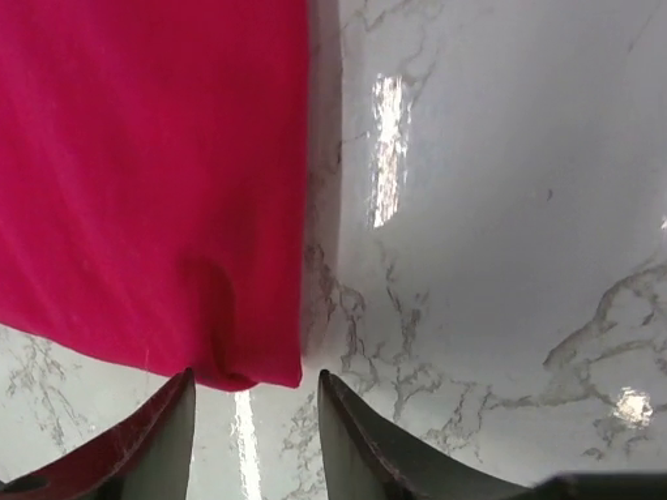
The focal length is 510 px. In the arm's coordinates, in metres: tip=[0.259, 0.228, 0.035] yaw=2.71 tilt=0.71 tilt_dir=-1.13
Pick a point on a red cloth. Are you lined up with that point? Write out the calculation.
Red cloth: at (77, 172)
Where the gripper would land, going straight down: (271, 372)
Gap right in the image ≈ -0.058 m
Gap up in the image ≈ 0.057 m
Image right, in the arm's axes = (cos(yaw), sin(yaw)) = (cos(2.71), sin(2.71)) = (-0.908, 0.418)
Image up, in the arm's axes = (-sin(yaw), cos(yaw)) = (-0.418, -0.908)
Move = gap right × image right + gap up × image up = -0.058 × (-0.908, 0.418) + 0.057 × (-0.418, -0.908) = (0.029, -0.076) m
Goal = tip + move = (0.259, 0.228) + (0.029, -0.076) = (0.288, 0.152) m
Length of the move = √(0.029² + (-0.076)²) = 0.081 m
Lined up (within 0.02 m)? 0.081 ≥ 0.02, so no
